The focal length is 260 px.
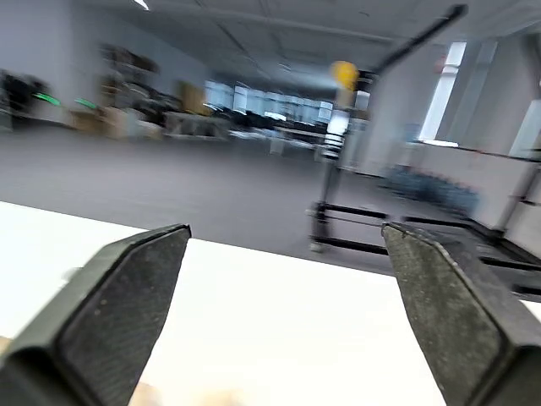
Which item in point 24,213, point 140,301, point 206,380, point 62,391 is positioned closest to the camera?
point 62,391

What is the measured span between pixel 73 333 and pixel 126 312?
0.01 m

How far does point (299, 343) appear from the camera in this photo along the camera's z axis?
0.27 meters

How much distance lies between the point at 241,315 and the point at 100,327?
249 millimetres

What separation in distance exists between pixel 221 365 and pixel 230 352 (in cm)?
1.6

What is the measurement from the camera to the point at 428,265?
0.231 ft

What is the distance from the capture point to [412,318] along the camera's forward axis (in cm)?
7.8

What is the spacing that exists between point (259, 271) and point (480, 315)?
33.0 cm

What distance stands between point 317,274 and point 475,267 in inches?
13.05

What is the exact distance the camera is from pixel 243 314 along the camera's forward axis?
0.949ft

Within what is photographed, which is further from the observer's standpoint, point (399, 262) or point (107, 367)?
point (399, 262)

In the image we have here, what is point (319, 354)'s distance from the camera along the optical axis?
25.5 cm

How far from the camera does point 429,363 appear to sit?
6.8 cm

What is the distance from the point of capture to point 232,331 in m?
0.27

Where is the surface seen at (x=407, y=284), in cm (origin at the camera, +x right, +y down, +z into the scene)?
(4.0, 2.2, 8.1)

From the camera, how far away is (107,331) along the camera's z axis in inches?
2.20

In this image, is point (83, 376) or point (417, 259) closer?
point (83, 376)

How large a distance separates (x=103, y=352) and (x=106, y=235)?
0.42 meters

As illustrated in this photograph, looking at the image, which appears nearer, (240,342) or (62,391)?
(62,391)

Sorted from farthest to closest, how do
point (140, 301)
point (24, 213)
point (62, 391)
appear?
point (24, 213)
point (140, 301)
point (62, 391)

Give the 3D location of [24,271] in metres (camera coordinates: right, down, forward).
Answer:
(-0.301, 0.065, 0.302)

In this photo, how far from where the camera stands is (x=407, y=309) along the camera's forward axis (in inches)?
3.19

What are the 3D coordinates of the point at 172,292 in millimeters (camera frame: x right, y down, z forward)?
(-35, 25, 86)
